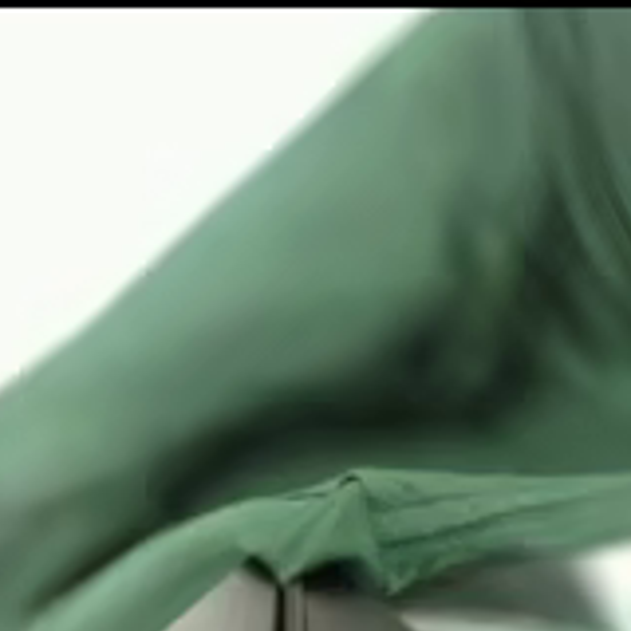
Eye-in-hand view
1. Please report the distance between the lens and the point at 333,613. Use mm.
It's about 149 mm away.
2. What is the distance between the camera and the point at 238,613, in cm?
Looks like 14.8 cm.
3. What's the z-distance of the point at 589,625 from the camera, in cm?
29.4 cm or so.
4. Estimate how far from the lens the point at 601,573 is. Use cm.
Somewhere near 29.2 cm.
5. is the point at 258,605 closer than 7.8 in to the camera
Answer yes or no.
yes
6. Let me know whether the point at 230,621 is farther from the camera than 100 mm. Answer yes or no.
yes
